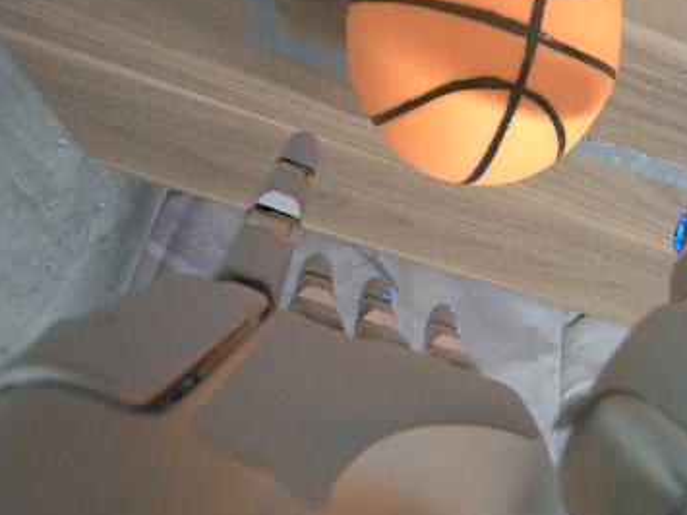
pixel (6, 144) z distance from camera (millimeters) ... 442
pixel (513, 140) ↔ the ball near (484, 26) distance (millimeters) ... 38
camera-to-ball near (484, 26) distance (millimeters) ... 131
pixel (597, 150) depth estimate (millimeters) ... 274
pixel (498, 283) range from camera (millimeters) ... 496
distance to pixel (45, 273) minus distance to pixel (513, 140) (millimeters) ... 390
distance camera to pixel (407, 80) (millimeters) ... 151
